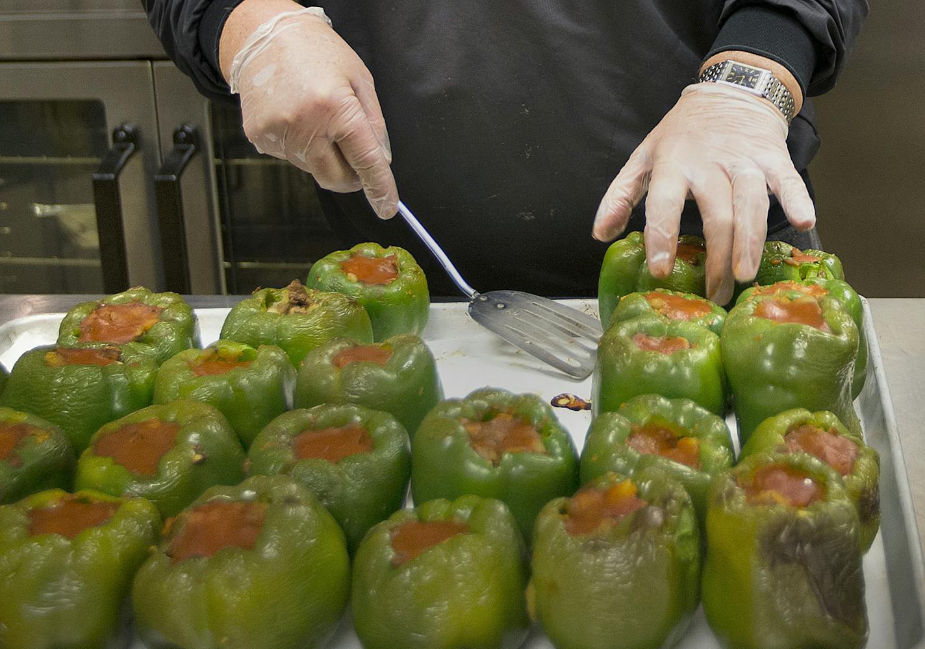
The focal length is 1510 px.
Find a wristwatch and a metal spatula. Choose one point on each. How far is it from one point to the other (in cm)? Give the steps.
Wristwatch: at (751, 83), depth ≈ 114.4 cm
Metal spatula: at (525, 317), depth ≈ 115.9 cm
Difference in the image plane ≈ 24.7 cm
Depth difference = 115.9 - 114.4 = 1.5 cm
Straight-line distance = √(difference in the image plane² + depth difference²) = √(24.7² + 1.5²) = 24.7 cm
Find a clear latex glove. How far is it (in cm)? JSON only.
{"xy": [716, 178], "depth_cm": 108.1}
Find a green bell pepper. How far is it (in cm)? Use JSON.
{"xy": [162, 455], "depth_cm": 89.9}
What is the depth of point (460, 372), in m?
1.125
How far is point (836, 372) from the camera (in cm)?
94.7
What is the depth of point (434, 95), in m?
1.303
